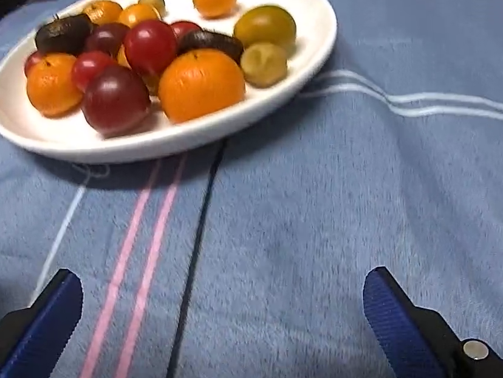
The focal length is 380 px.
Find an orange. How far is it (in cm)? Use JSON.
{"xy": [203, 83], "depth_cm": 17.9}
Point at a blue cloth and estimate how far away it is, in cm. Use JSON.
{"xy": [469, 146], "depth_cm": 17.4}
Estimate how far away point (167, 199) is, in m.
0.184
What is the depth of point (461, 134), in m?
0.181
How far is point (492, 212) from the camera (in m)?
0.146
